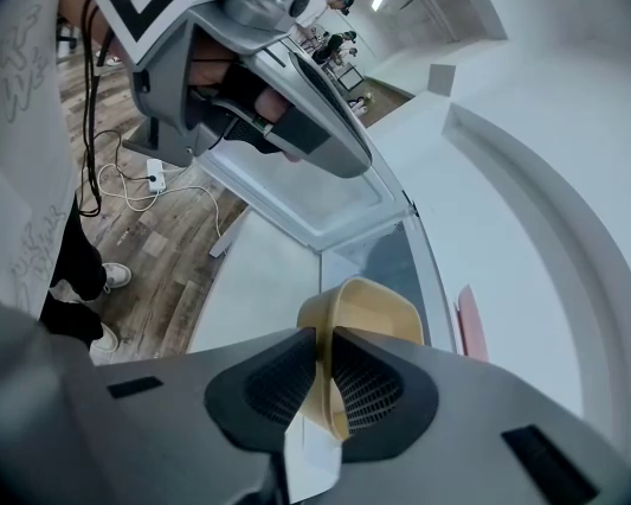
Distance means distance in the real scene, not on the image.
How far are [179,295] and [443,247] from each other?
1229 mm

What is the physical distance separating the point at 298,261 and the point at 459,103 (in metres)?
1.275

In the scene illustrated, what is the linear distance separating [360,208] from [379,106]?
261.5cm

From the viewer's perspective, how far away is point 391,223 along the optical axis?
1.053 ft

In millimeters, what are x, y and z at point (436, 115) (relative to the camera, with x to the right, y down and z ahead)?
(776, -871, 814)

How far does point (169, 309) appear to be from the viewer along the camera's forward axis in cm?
71.2

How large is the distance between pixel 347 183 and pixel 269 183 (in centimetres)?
13.8

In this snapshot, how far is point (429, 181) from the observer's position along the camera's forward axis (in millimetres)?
830

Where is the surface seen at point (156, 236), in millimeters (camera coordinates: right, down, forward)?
(-824, -68, 754)

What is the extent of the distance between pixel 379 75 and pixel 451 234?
3.937 metres

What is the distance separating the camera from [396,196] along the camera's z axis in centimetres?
27.3

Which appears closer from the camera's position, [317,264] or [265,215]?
[265,215]

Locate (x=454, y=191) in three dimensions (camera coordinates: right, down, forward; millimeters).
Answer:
(664, -284, 688)

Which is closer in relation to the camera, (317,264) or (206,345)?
(206,345)

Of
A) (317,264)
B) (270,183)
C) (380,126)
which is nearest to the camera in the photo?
(270,183)

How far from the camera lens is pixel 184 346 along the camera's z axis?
69.9cm

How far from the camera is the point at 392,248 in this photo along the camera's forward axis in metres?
0.438

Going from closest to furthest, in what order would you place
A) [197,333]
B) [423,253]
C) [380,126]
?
[197,333] < [423,253] < [380,126]

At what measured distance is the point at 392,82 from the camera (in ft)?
5.755

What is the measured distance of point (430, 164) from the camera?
0.871 metres

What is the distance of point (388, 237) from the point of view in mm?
397

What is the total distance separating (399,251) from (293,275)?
0.953ft
